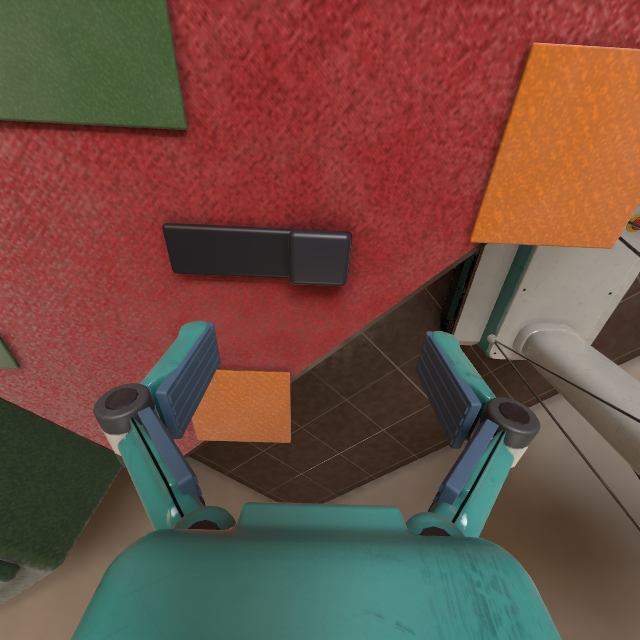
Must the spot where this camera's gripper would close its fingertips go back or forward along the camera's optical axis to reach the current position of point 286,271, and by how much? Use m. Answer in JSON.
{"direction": "forward", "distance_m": 0.117}

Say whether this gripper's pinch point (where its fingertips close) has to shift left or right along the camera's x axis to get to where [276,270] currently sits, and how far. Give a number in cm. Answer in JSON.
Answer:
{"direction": "left", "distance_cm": 3.9}

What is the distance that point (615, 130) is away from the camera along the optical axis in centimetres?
20.1

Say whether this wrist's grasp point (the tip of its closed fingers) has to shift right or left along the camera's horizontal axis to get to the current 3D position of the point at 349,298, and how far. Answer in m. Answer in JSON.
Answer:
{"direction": "right", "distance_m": 0.029}

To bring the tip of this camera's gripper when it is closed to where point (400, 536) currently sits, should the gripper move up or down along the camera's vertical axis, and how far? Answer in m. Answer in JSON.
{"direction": "down", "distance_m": 0.026}

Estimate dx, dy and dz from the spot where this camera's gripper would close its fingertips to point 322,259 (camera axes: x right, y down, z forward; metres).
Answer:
(0.002, -0.063, 0.101)

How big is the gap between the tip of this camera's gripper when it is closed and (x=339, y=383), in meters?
1.216

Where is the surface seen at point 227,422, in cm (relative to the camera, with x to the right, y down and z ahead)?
(-11.9, 13.2, 36.5)

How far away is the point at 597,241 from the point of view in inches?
9.55

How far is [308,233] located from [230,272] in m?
0.080

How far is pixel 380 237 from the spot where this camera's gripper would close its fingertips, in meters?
0.148

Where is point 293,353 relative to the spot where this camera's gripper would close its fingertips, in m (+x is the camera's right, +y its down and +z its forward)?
(-0.029, 0.024, 0.176)

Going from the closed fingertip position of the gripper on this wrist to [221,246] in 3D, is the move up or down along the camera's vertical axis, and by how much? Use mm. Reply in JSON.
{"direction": "up", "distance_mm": 75}

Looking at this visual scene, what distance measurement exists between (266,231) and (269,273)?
3.7 cm

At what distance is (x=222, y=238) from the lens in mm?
237

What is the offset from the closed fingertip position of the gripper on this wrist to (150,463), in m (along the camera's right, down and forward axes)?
(-0.044, 0.025, -0.062)

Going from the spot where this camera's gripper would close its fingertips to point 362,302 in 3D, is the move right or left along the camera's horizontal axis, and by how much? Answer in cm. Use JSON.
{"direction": "right", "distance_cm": 4.2}

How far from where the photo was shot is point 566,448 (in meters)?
1.198

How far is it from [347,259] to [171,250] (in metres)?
0.151

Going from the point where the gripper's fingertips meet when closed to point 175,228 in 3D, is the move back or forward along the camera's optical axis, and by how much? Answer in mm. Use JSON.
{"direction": "forward", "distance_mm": 98}
